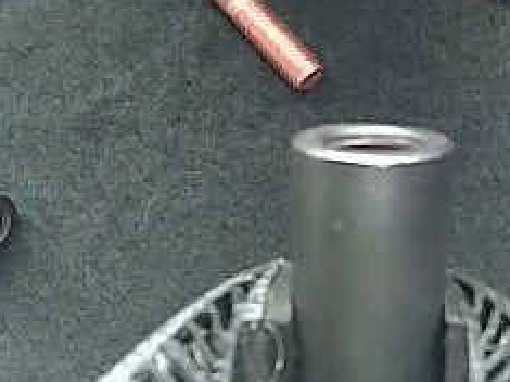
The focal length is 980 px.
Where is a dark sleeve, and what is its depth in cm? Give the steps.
Pixel: (370, 281)
Edges: (291, 287), (445, 287)
Size in pixels = 445 − 291 = 154 px
Actual size ≈ 1.9 cm
Depth = focal length × actual size / size in pixels = 980 × 1.9 / 154 = 12.1 cm
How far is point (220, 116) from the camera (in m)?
0.269
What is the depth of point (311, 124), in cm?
26.1
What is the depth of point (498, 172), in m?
0.243
